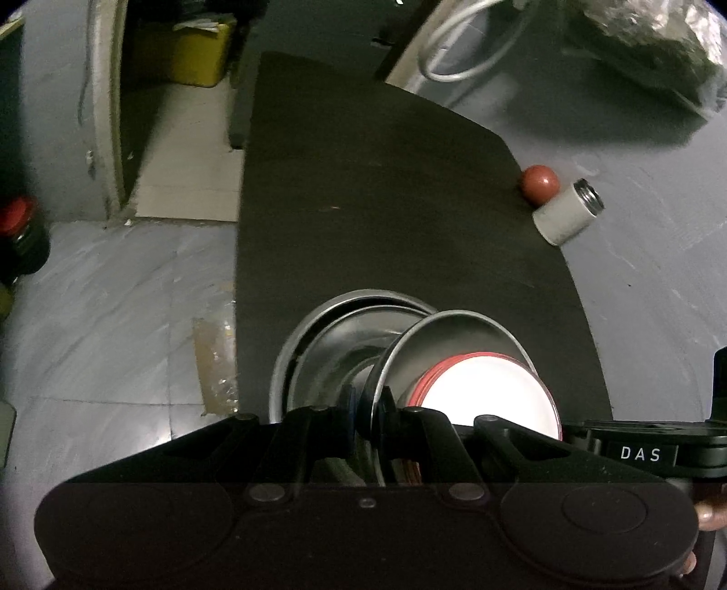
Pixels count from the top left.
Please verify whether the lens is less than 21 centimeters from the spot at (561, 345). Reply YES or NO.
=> NO
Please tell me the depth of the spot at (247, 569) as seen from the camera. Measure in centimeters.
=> 3.7
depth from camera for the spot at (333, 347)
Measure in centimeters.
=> 21.1
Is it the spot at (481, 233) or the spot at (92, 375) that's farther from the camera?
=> spot at (92, 375)
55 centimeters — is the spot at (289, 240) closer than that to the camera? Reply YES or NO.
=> YES
